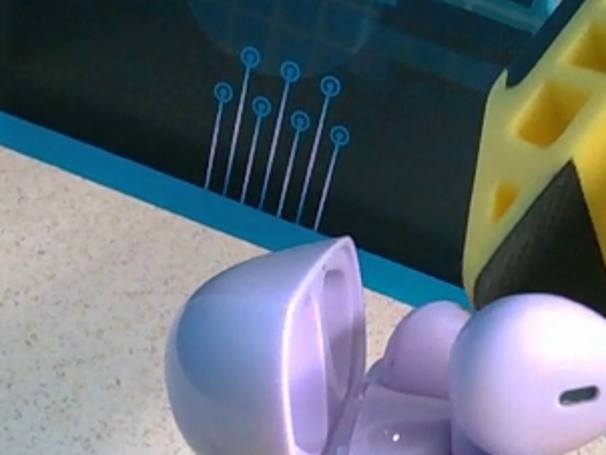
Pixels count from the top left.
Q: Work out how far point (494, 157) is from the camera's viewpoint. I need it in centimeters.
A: Close to 10.7 centimeters.
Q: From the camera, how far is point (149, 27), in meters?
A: That's 0.705 meters.
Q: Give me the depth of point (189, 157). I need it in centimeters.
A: Its depth is about 74.5 centimeters.
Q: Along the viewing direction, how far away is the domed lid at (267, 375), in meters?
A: 0.074 meters from the camera.
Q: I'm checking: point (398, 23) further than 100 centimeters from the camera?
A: No.
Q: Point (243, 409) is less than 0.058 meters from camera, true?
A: No.
